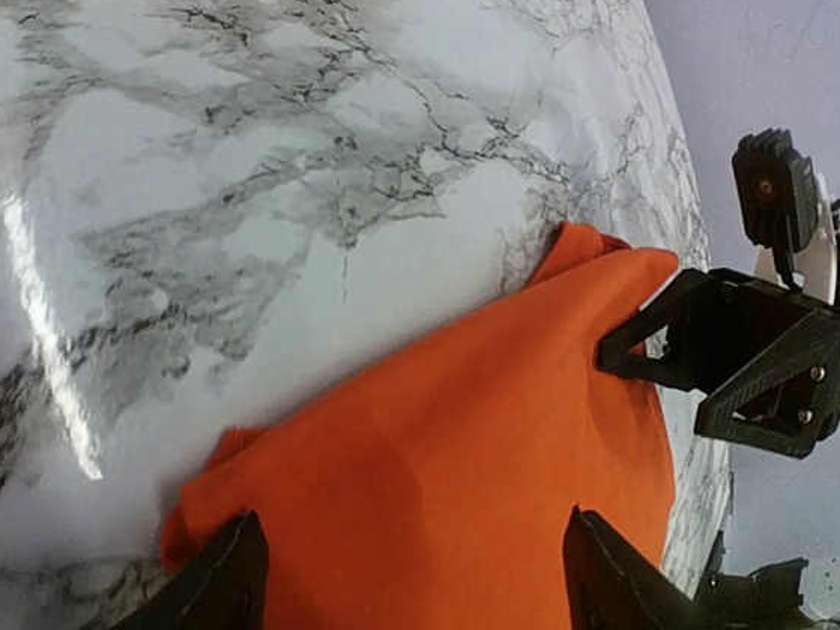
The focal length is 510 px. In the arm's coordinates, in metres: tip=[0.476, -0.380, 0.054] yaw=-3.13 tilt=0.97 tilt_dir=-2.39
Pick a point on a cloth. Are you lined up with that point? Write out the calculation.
Cloth: at (416, 495)
Going straight down, the gripper lands at: (329, 514)
Error right in the picture ≈ 0.027 m
Error up in the picture ≈ 0.001 m
Picture right, in the arm's axes = (cos(yaw), sin(yaw)) = (cos(-3.13), sin(-3.13)) = (-1.000, -0.012)
Picture up, in the arm's axes = (-sin(yaw), cos(yaw)) = (0.012, -1.000)
Move = error right × picture right + error up × picture up = 0.027 × (-1.000, -0.012) + 0.001 × (0.012, -1.000) = (-0.027, -0.001) m
Target = tip + move = (0.476, -0.380) + (-0.027, -0.001) = (0.449, -0.381) m
Length of the move = √((-0.027)² + (-0.001)²) = 0.027 m
Lined up (within 0.02 m)? 0.027 ≥ 0.02, so no
